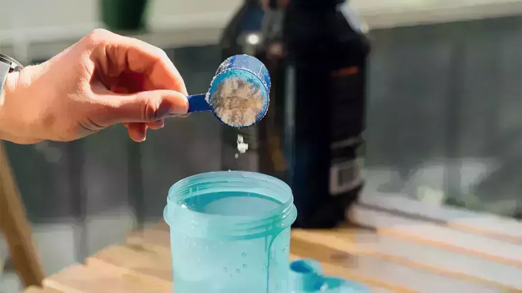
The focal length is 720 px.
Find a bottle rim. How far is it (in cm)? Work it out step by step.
Pixel: (229, 222)
Endpoints: (165, 206), (293, 205)
Span in the image = √((293 − 165)² + (206 − 205)²) = 128 px
Physical span ≈ 9.4 cm
Distance = focal length × physical span ÷ span in the image = 720 × 9.4 ÷ 128 = 52.9 cm
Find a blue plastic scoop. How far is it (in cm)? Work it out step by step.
Pixel: (236, 92)
Endpoints: (189, 112), (267, 70)
Span in the image = √((267 − 189)² + (112 − 70)²) = 89 px
Physical span ≈ 6.4 cm
Distance = focal length × physical span ÷ span in the image = 720 × 6.4 ÷ 89 = 51.8 cm
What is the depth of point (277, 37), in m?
0.660
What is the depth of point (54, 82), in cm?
51.8
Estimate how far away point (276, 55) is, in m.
0.659
